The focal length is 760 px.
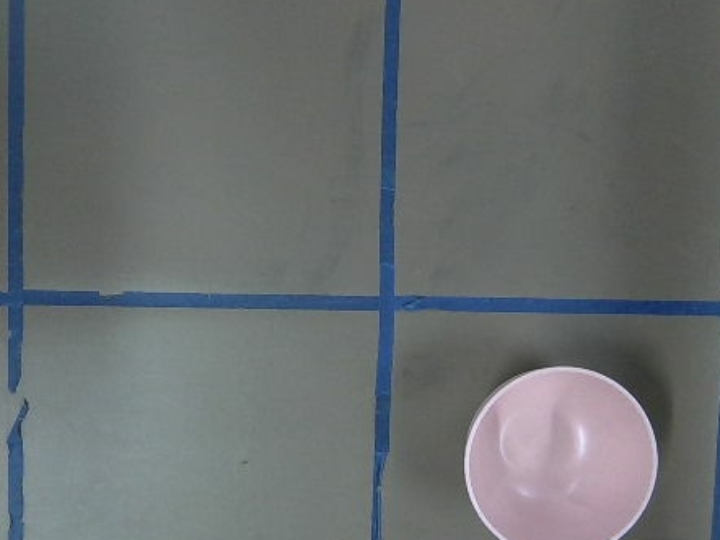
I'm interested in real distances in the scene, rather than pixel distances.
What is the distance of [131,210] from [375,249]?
161mm

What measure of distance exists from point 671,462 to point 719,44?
28.3 cm

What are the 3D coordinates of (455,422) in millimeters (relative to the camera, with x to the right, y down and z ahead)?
(64, 103, 508)

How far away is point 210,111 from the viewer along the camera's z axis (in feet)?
1.610

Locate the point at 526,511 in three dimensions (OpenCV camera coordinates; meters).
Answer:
(0.110, 0.160, 0.495)

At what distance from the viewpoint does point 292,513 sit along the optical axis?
19.85 inches

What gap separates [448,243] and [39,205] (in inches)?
10.50

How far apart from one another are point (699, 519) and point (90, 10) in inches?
20.85

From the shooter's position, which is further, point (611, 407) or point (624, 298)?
point (624, 298)

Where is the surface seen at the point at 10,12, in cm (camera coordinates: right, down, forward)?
(-22.2, -16.4, 48.2)

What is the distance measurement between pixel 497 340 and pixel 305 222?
5.94 inches

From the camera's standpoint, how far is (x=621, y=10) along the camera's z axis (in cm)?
50.1

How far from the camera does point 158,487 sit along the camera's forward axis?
49.9cm

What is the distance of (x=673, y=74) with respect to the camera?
504mm

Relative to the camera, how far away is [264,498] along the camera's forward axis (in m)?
0.503

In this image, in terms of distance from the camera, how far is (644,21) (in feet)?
1.647

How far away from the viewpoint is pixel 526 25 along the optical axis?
0.498 meters

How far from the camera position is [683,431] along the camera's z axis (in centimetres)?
51.6

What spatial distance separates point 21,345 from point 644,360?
1.358 ft
